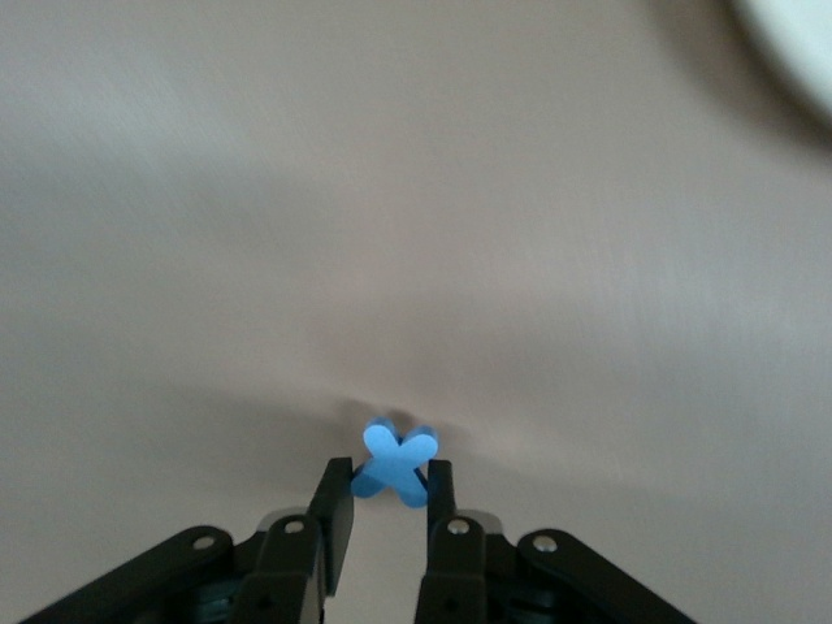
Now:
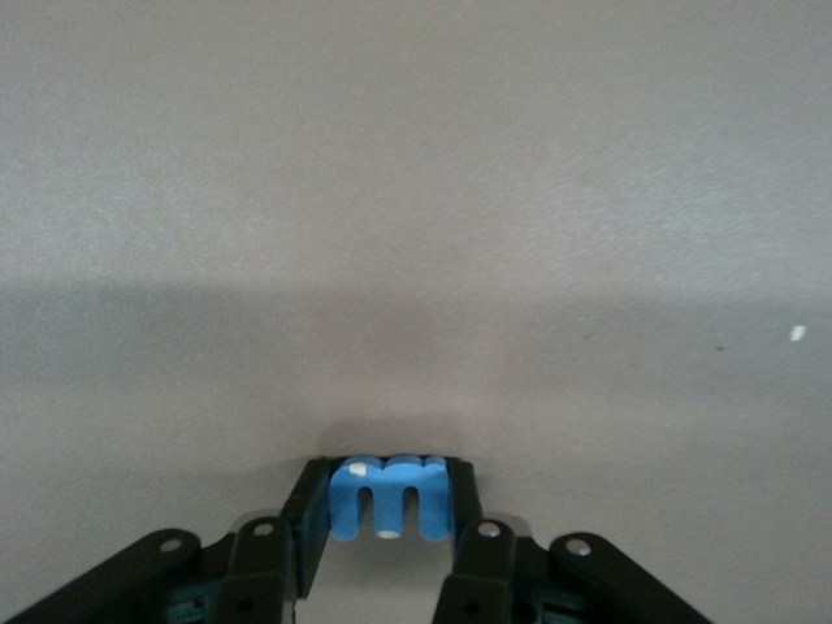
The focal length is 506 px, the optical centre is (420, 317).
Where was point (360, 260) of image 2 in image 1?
[809, 562]
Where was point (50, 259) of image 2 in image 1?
[570, 500]
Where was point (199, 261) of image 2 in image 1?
[686, 531]
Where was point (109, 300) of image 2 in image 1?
[605, 543]
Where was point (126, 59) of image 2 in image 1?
[692, 363]
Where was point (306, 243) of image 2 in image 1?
[772, 538]
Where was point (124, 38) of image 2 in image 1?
[696, 347]
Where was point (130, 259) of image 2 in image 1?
[633, 516]
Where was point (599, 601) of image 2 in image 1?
on the gripper
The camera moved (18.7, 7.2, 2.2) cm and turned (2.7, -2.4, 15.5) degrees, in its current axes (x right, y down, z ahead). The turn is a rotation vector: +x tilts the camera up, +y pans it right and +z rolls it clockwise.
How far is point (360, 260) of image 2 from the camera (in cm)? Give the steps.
Match in image 1: (809, 562)
Lens distortion: small
With the camera's turn undone = (809, 562) rotated by (-2.7, 2.4, -15.5) degrees = (910, 478)
Parallax in x = 910 - 360 = 550 px
Pixels from centre = 910 - 420 = 490 px
Depth = (focal length × move right - pixels from centre × move ahead) / parallax = (506 × 18.7 - 490 × 2.2) / 550 = (9462.2 - 1078) / 550 = 8384.2 / 550 = 15.2 cm
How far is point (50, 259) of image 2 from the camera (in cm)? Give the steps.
Match in image 1: (570, 500)
Lens distortion: small
With the camera's turn undone = (570, 500) rotated by (-2.7, 2.4, -15.5) degrees = (644, 479)
Parallax in x = 644 - 50 = 594 px
Pixels from centre = 644 - 420 = 224 px
Depth = (focal length × move right - pixels from centre × move ahead) / parallax = (506 × 18.7 - 224 × 2.2) / 594 = (9462.2 - 492.8) / 594 = 8969.4 / 594 = 15.1 cm
